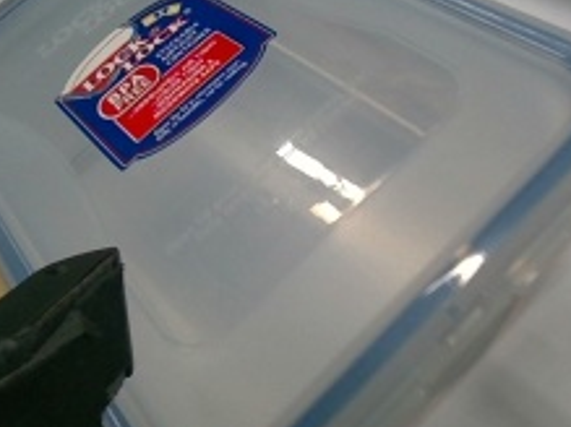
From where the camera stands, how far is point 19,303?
0.245 feet

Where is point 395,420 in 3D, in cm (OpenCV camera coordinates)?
(3.1, 5.8, 15.5)

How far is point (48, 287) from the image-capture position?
7.8 centimetres

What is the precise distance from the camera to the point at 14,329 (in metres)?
0.068

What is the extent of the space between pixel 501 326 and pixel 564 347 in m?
0.018

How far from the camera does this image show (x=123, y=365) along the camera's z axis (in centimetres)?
8.9

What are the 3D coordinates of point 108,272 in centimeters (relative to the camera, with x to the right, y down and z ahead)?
(-2.6, 0.9, 8.5)

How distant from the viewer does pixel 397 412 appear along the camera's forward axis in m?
0.156

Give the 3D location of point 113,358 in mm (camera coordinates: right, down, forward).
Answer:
(-25, 21, 85)

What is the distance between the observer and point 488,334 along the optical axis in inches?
6.22

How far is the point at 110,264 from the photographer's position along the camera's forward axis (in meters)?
0.086

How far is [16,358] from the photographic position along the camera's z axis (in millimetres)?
66

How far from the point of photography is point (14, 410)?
0.064 meters
